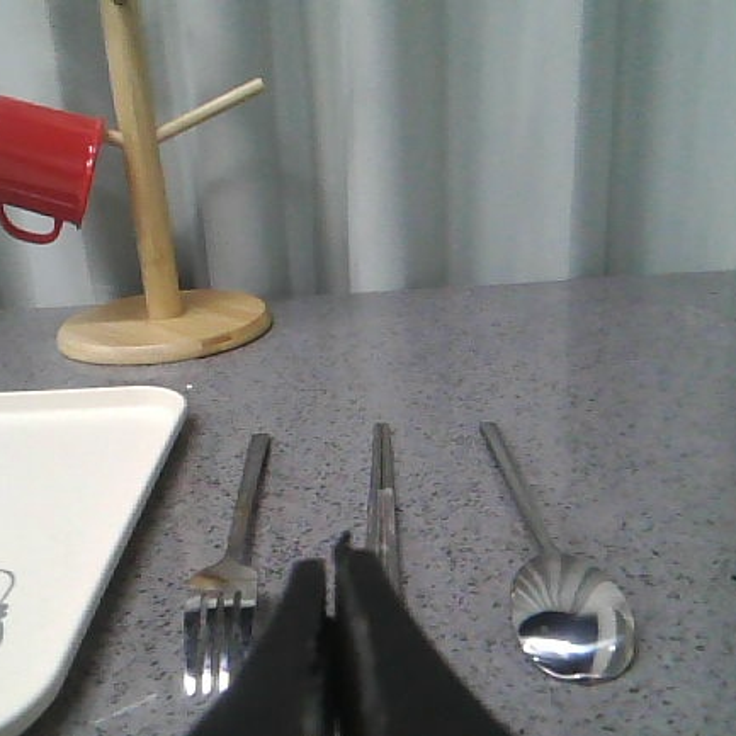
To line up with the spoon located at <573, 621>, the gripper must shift right.
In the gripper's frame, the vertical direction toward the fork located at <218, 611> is down.
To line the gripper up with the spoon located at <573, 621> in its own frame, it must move 9 centimeters down.
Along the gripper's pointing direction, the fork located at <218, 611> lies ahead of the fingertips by 13 centimeters.
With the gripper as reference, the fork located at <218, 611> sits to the left.
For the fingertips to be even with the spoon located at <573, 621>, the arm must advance 12 centimeters.
